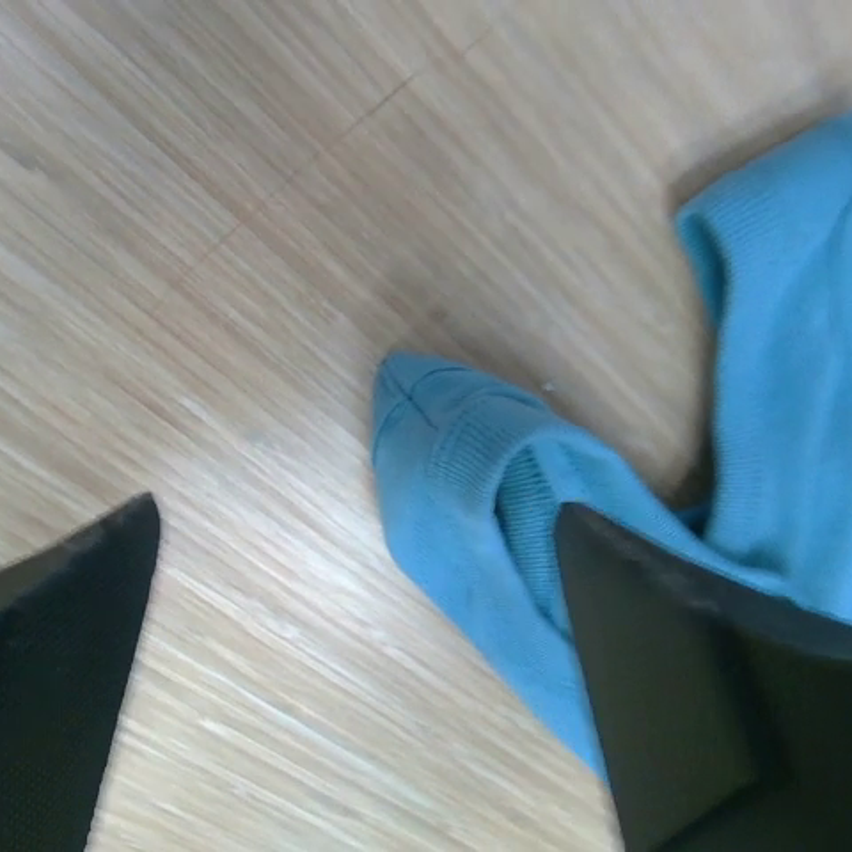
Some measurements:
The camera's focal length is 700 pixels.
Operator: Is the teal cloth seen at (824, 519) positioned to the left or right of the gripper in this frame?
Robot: right
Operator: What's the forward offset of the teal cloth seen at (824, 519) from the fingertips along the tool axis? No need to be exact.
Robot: 6 centimeters
